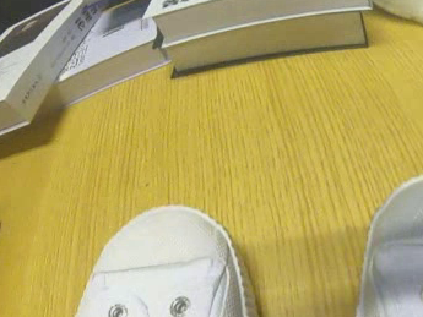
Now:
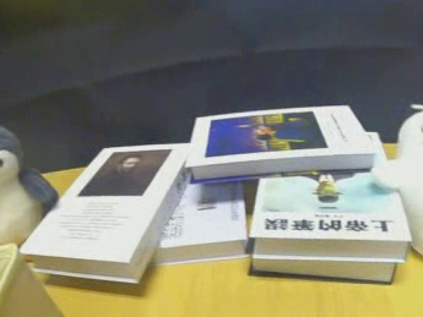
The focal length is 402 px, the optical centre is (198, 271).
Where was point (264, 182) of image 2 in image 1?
out of view
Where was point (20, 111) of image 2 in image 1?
out of view
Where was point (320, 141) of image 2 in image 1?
out of view
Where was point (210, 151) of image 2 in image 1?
out of view
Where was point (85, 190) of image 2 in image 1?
out of view
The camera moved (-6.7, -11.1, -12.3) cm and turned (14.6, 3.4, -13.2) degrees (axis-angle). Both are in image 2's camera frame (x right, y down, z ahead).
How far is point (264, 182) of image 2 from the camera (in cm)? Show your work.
In image 1: out of view, so can't triangulate
Depth: about 47.7 cm
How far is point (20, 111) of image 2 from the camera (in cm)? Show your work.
In image 1: out of view, so can't triangulate
Depth: about 77.0 cm
